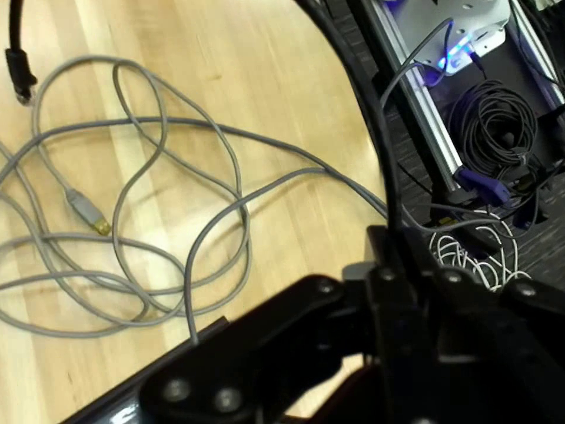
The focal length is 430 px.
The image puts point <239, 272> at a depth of 45.7 centimeters.
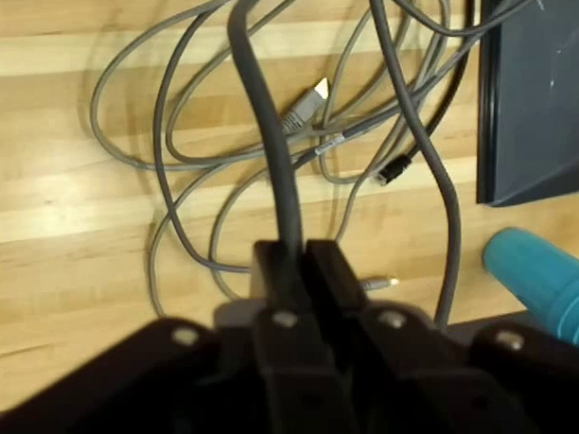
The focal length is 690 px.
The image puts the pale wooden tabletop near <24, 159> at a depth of 47.0 centimeters.
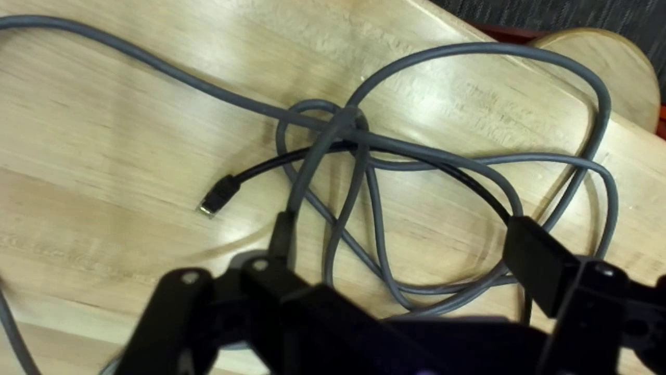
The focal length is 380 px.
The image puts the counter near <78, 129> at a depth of 21.4 centimeters.
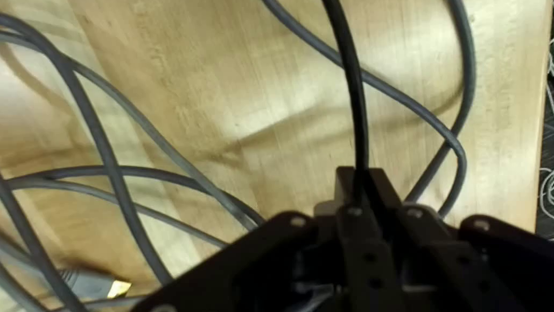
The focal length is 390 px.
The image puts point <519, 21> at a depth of 23.4 centimeters.
